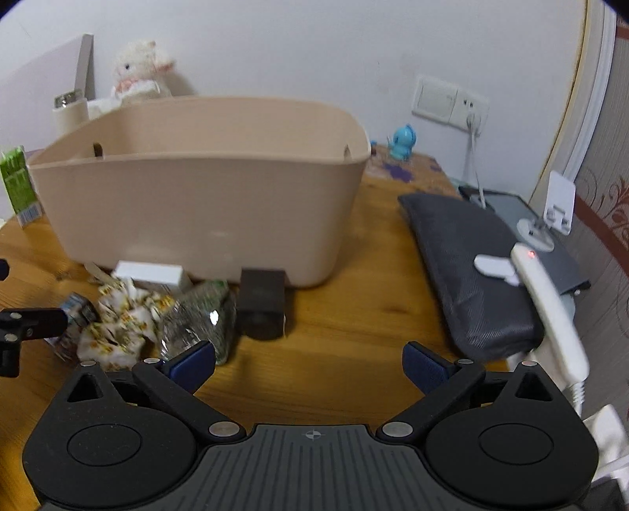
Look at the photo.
How far would I have to move to get from the spot at pixel (325, 71) to the dark brown box located at (261, 304) in a straight line? Answer: approximately 53.4 centimetres
Which one is farther, camera-wise: the white power strip located at (550, 307) or the dark grey pouch located at (471, 275)? Answer: the dark grey pouch
Measure how far the dark grey pouch located at (471, 275) and the beige plastic bin located at (205, 196) are from each other. Answer: approximately 21.5 centimetres
Determine whether the dark brown box located at (261, 304) is positioned at a distance of less than 44 centimetres from the camera. Answer: yes
Estimate depth: the beige plastic bin located at (205, 196). Answer: approximately 16.7 centimetres
Figure out whether the white box located at (151, 275) or the spot at pixel (374, 193) is nearer the camera. Answer: the white box located at (151, 275)
Looking from the camera, how much further away is the spot at pixel (241, 87) than the yellow-flowered cloth located at (117, 322)? Answer: approximately 34.7 centimetres
How far does the yellow-flowered cloth located at (117, 322) sit from the spot at pixel (374, 193)? Answer: approximately 35.3 centimetres
